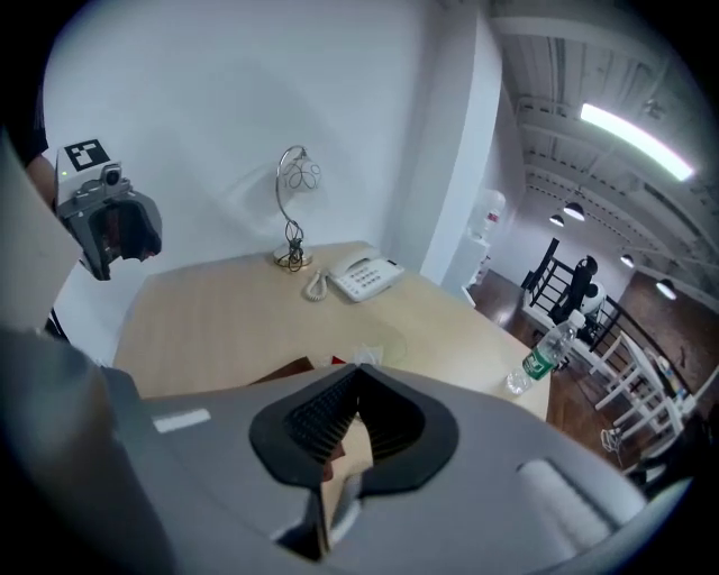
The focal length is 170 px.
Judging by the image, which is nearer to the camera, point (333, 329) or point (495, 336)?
point (333, 329)

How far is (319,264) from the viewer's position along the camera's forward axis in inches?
24.85

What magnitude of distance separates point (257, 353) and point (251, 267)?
358mm

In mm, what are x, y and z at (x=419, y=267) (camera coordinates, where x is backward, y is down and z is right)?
(-1071, -102, 388)

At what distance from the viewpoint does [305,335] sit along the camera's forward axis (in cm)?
35.5

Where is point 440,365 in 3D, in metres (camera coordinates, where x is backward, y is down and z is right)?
(-0.339, 0.185, 0.181)

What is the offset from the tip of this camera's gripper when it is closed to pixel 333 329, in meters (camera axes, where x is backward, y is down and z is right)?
(-0.278, 0.055, -0.056)

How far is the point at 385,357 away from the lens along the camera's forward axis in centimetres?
34.2

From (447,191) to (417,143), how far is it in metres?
0.35

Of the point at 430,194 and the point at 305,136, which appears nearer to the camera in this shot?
the point at 305,136

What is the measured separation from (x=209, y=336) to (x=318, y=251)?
1.763 feet

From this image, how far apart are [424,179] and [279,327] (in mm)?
1049

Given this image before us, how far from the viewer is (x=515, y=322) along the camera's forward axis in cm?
193.5

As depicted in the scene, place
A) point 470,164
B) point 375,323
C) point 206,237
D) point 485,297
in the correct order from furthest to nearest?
point 485,297, point 470,164, point 206,237, point 375,323

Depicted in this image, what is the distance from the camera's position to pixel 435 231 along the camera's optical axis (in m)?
0.94

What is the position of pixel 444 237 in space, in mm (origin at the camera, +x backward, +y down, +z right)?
(-1055, -310, 567)

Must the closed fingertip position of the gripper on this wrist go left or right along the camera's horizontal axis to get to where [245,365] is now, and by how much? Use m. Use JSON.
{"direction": "left", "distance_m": 0.207}

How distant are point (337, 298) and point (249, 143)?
1.944ft

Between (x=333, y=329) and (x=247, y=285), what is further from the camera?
(x=247, y=285)

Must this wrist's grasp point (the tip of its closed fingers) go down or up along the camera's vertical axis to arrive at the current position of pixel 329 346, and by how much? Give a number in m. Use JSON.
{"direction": "down", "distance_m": 0.080}

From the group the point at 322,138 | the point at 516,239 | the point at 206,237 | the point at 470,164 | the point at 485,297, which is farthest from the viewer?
the point at 516,239

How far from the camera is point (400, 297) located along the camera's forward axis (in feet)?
1.77

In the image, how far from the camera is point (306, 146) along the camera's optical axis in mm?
522

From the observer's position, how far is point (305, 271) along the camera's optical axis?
0.57m

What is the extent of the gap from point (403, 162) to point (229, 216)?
912mm

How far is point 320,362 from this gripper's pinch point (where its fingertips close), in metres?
0.23

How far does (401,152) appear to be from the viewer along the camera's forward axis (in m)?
0.79
